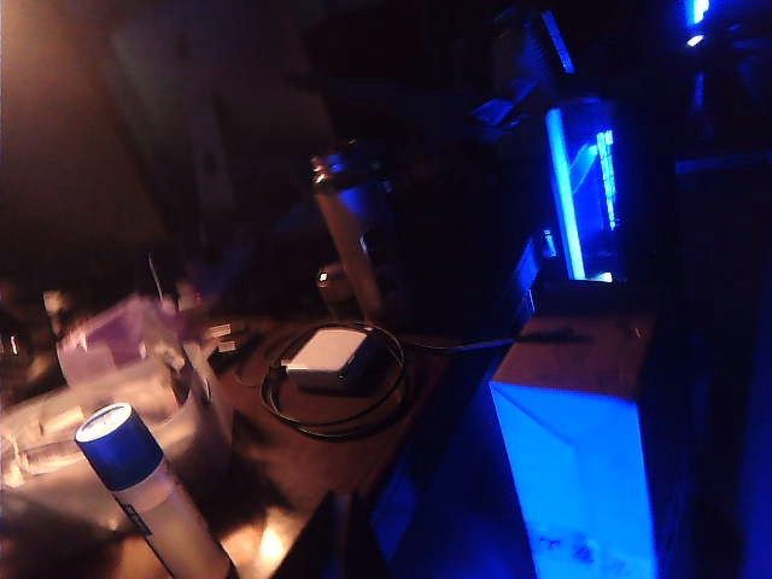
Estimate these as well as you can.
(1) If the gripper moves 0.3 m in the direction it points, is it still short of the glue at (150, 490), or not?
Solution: no
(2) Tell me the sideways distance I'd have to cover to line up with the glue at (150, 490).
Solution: 0.150 m to the left
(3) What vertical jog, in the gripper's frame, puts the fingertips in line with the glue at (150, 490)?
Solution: 0.213 m down
